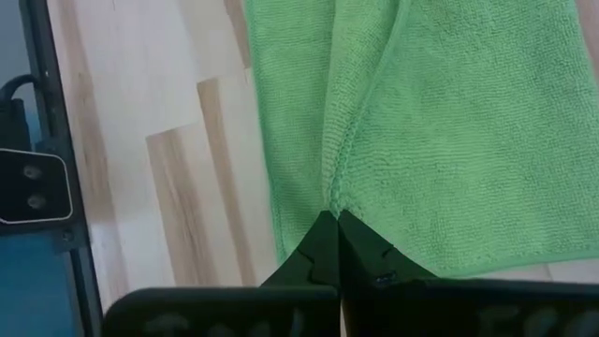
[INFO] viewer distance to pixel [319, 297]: 36 mm.
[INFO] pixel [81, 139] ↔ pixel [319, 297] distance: 238 mm.
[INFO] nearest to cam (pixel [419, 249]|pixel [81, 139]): Pixel [419, 249].
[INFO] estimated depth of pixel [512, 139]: 173 mm.
